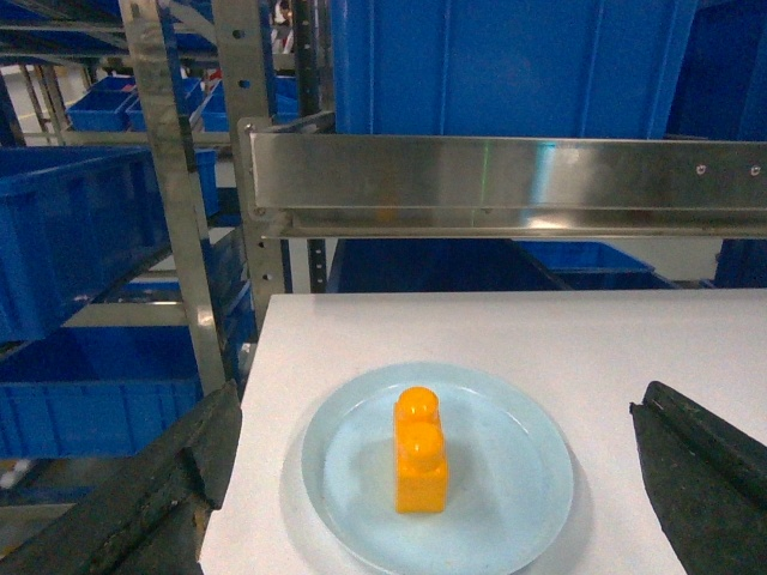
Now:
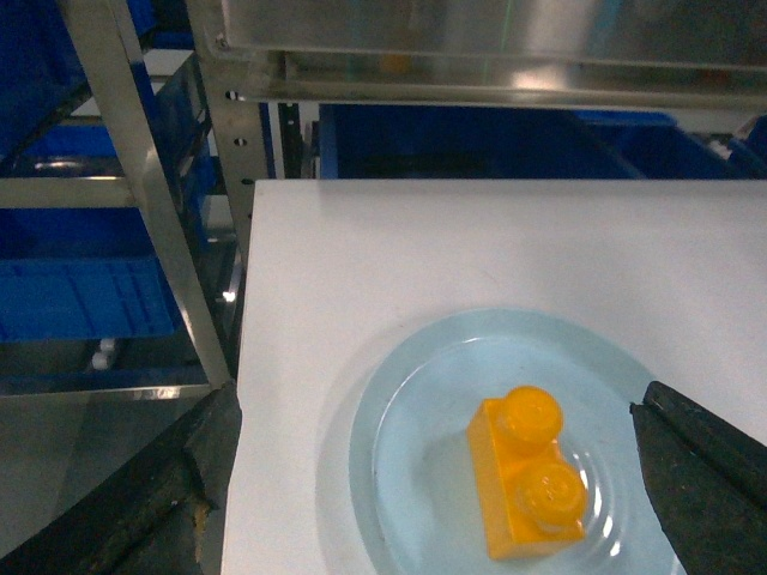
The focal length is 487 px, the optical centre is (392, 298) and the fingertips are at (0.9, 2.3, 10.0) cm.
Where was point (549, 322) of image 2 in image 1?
[461, 371]
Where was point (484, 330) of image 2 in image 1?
[415, 378]
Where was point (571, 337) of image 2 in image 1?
[476, 381]
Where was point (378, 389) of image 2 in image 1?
[330, 410]
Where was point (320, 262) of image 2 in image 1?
[307, 343]
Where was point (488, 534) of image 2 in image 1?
[397, 496]
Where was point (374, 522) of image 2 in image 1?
[318, 489]
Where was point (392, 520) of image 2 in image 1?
[331, 489]
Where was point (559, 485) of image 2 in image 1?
[429, 436]
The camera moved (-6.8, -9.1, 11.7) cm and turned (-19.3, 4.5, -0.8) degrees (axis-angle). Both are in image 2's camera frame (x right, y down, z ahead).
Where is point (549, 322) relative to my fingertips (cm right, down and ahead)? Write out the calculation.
Same point in image 1: (461, 371)
Lens distortion: small
Without the rotation = (461, 371) rotated by (19.3, -4.5, 0.8) degrees = (422, 206)
Disparity in x = 422 - 549 = -127 px
Pixels from centre = 422 - 392 = 30 px
Depth = (focal length * move right - pixels from centre * move ahead) / disparity = (487 * (-6.8) - 30 * 11.7) / (-127) = (-3311.6 - 351) / (-127) = -3662.6 / (-127) = 28.8 cm
Right of the camera = (x - centre x) * depth / focal length = (549 - 392) * 28.8 / 487 = 9.3 cm
Down from the camera = (y - centre y) * depth / focal length = (322 - 298) * 28.8 / 487 = 1.4 cm
Offset = (right, down, depth) - fingertips = (9.3, 1.4, 28.8) - (0.9, 2.3, 10.0) = (8.4, -0.9, 18.8) cm
Between the fingers? no
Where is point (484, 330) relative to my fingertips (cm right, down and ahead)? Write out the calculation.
Same point in image 1: (415, 378)
Lens distortion: small
Without the rotation = (415, 378) rotated by (19.3, -4.5, 0.8) degrees = (376, 212)
Disparity in y = 212 - 330 = -118 px
Pixels from centre = 212 - 298 = -86 px
Depth = (focal length * move down - pixels from centre * move ahead) / disparity = (487 * (-9.1) - (-86) * 11.7) / (-118) = (-4431.7 - (-1006.2)) / (-118) = -3425.5 / (-118) = 29.0 cm
Right of the camera = (x - centre x) * depth / focal length = (484 - 392) * 29.0 / 487 = 5.5 cm
Down from the camera = (y - centre y) * depth / focal length = (330 - 298) * 29.0 / 487 = 1.9 cm
Offset = (right, down, depth) - fingertips = (5.5, 1.9, 29.0) - (0.9, 2.3, 10.0) = (4.6, -0.4, 19.0) cm
Between the fingers? no
